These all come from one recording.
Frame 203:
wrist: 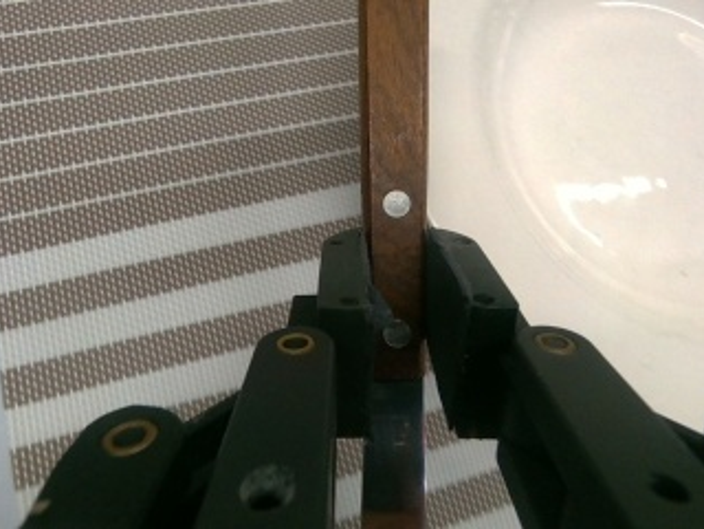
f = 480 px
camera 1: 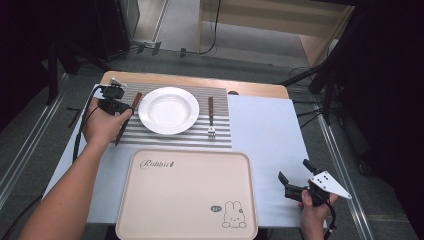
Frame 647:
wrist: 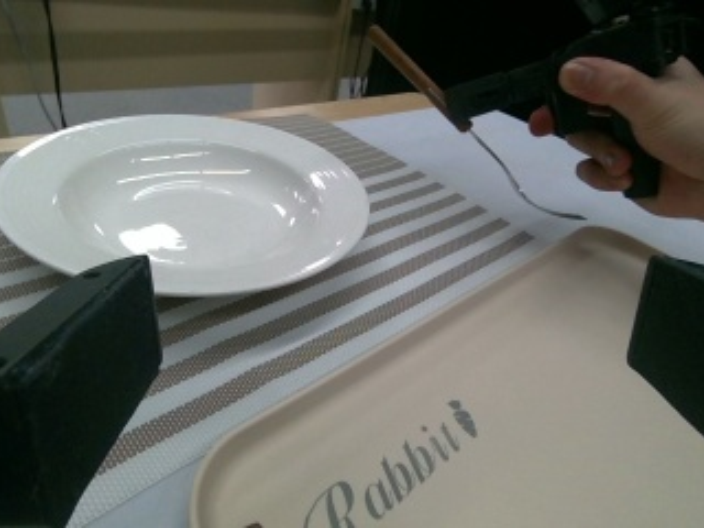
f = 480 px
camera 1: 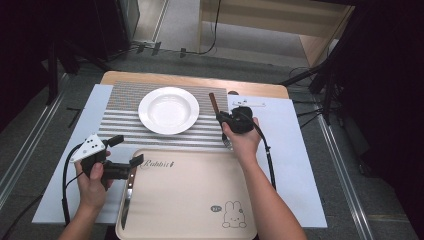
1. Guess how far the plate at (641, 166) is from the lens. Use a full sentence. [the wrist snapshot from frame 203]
Along the camera's viewing axis, the plate at (641, 166) is 17.7 centimeters out.
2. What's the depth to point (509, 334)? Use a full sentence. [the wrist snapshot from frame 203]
Point (509, 334) appears at a camera distance of 7.8 centimeters.
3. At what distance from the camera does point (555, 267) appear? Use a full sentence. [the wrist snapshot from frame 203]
Point (555, 267) lies at roughly 16.7 centimeters from the camera.
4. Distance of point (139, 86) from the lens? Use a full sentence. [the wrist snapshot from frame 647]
Point (139, 86) is at a depth of 144.8 centimeters.
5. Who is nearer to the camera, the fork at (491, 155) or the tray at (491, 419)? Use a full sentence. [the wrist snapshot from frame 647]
Depth-wise, of the fork at (491, 155) and the tray at (491, 419), the nearer is the tray.
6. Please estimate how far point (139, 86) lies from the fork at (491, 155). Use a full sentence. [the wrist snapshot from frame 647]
In the real scene, point (139, 86) and the fork at (491, 155) are separated by 129.7 centimeters, point to point.
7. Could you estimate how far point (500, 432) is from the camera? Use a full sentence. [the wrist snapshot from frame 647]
The range from the camera to point (500, 432) is 22.1 centimeters.
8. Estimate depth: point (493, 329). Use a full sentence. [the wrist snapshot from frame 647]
Looking through the camera, point (493, 329) is about 27.9 centimeters away.
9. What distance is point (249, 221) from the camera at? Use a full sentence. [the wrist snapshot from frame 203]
The range from the camera to point (249, 221) is 15.7 centimeters.
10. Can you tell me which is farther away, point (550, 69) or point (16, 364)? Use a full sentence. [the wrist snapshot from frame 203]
Comparing how far point (550, 69) and point (16, 364) are from the camera, the farther is point (550, 69).
